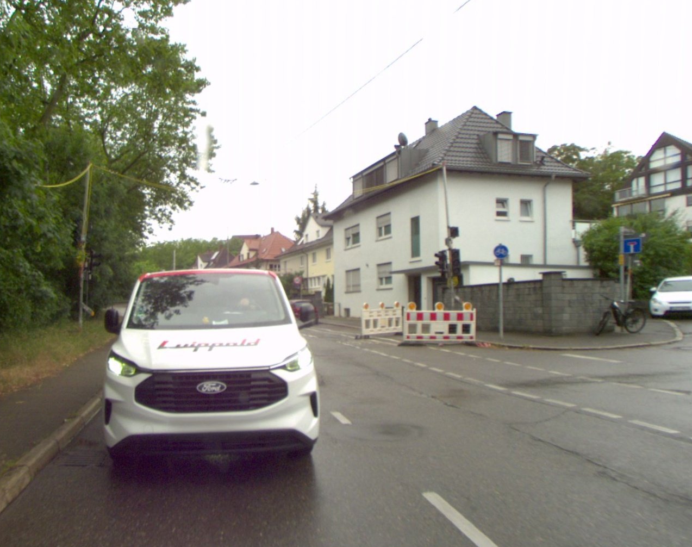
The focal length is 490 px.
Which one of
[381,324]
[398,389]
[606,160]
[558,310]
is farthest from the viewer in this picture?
[606,160]

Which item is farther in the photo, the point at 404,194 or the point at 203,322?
the point at 404,194

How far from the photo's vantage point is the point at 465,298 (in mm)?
20905

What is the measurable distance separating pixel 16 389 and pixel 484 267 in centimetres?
1948

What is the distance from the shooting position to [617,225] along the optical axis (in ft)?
84.2

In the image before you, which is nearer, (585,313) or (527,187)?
(585,313)

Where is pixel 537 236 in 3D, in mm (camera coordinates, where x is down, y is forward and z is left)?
(-1794, 28774, -9185)

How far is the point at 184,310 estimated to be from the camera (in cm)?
599

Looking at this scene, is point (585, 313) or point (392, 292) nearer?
point (585, 313)

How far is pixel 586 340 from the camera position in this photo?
53.0 feet

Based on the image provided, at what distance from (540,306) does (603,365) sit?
5273mm

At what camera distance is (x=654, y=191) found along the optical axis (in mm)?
63835

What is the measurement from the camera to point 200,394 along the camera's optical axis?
3.99 meters

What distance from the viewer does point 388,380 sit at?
9961 mm

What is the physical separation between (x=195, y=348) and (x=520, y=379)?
7632mm

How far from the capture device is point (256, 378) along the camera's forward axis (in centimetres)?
389

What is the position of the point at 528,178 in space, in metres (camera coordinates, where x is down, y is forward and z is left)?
(-4.72, 28.73, -8.66)

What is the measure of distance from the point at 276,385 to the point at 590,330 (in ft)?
49.1

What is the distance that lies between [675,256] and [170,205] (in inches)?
1013

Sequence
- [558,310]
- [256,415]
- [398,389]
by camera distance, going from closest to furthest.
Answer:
1. [256,415]
2. [398,389]
3. [558,310]

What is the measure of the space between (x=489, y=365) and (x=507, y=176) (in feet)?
59.2

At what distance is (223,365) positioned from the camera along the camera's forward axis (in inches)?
158

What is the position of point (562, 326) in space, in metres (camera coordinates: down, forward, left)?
(1.66, 16.62, -6.07)
